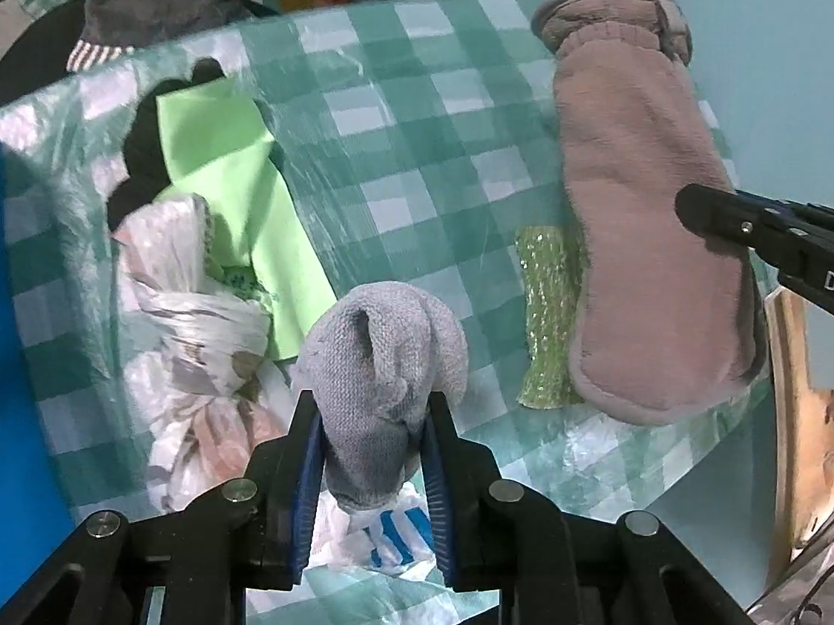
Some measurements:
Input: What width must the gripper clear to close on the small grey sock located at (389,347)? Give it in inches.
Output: 1.4
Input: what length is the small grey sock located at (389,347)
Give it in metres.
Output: 0.051
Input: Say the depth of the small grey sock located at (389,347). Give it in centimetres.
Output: 10.5
